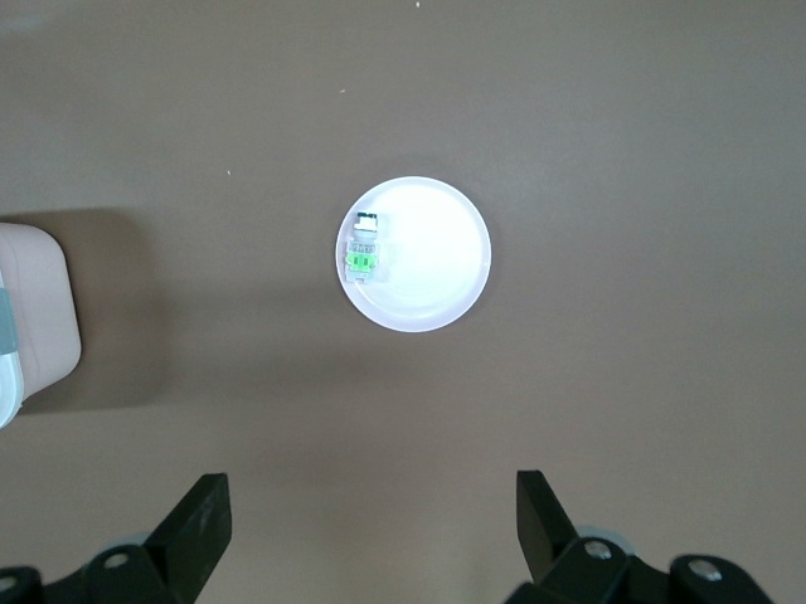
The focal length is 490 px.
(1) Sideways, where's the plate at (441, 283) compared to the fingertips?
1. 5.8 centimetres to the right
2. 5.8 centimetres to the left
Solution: 1
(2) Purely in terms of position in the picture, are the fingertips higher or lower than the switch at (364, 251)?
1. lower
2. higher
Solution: 1
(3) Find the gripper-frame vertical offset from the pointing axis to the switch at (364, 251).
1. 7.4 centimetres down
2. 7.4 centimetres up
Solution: 2
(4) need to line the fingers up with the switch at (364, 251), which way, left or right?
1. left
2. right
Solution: 1
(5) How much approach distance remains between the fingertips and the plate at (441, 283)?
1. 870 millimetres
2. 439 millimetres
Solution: 2
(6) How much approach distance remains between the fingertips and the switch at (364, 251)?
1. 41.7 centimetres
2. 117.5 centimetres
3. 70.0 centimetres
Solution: 1
